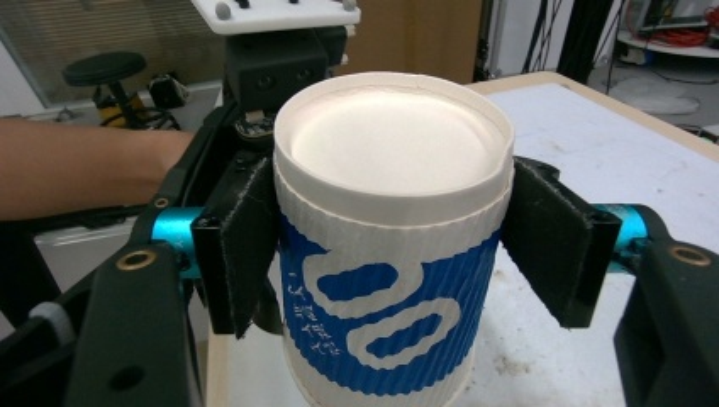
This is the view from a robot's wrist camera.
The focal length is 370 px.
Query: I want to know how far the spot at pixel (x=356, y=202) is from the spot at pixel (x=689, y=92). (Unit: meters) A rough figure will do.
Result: ~2.69 meters.
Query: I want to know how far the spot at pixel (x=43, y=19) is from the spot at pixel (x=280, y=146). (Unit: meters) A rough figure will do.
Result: ~2.54 meters.
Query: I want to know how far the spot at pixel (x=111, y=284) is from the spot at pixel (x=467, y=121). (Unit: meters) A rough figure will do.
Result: ~0.09 meters.
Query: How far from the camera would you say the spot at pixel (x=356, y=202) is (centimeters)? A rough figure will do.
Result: ~7 centimeters.
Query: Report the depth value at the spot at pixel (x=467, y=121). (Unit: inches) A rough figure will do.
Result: ~4 inches.
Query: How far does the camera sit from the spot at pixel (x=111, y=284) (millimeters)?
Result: ~61 millimeters.
